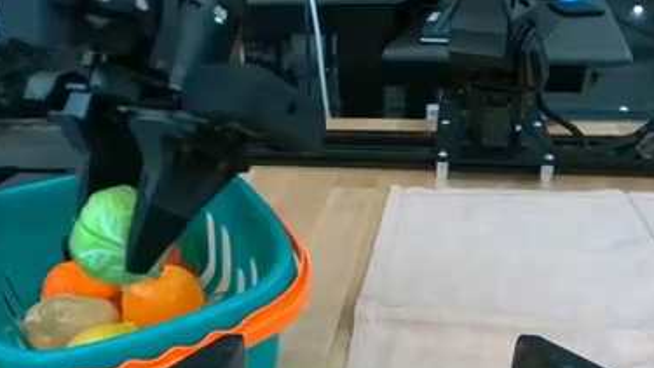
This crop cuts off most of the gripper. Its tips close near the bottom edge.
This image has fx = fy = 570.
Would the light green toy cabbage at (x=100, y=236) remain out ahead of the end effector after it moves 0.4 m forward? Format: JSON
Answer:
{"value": false}
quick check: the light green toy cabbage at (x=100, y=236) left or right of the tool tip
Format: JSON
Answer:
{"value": "left"}
